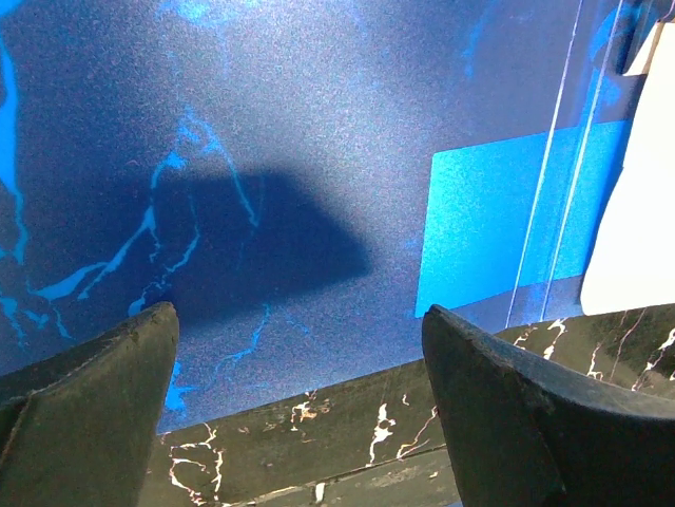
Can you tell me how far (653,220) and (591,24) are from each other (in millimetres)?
109

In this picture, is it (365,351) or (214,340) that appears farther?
(365,351)

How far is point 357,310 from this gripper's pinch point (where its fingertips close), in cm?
3.7

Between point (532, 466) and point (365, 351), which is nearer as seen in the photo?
point (532, 466)

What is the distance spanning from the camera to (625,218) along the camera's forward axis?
215 millimetres

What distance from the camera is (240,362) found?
169 millimetres

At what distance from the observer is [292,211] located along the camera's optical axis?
5.80 inches

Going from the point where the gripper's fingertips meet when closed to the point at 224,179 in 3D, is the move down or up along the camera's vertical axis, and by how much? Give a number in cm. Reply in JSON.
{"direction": "up", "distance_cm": 4.1}

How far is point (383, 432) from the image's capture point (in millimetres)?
227

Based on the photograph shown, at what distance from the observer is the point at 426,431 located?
241 mm

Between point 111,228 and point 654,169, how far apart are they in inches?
8.63

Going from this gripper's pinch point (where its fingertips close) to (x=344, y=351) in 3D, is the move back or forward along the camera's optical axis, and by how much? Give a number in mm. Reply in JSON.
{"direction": "forward", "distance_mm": 39}

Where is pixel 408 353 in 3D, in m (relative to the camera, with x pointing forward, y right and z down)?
(0.204, 0.031, 0.044)

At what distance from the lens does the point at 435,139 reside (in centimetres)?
15.6

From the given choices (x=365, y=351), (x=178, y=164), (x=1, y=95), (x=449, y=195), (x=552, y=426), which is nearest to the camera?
(x=552, y=426)

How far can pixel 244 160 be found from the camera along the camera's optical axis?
0.13 meters

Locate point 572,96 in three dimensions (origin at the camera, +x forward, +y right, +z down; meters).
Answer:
(0.171, 0.085, -0.057)

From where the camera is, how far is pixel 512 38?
150 millimetres

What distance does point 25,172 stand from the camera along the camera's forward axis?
0.11 meters

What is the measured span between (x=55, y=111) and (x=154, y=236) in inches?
1.65

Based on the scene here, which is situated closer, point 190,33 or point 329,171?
point 190,33

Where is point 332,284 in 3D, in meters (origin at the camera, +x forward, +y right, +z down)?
(0.168, -0.002, 0.011)

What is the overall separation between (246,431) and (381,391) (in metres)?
0.06

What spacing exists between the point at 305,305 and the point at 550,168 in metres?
0.11

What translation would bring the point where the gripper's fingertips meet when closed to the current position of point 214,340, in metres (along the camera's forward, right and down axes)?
(0.011, -0.031, 0.012)

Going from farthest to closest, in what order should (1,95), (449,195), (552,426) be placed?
(449,195)
(1,95)
(552,426)

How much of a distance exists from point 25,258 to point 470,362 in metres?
0.12
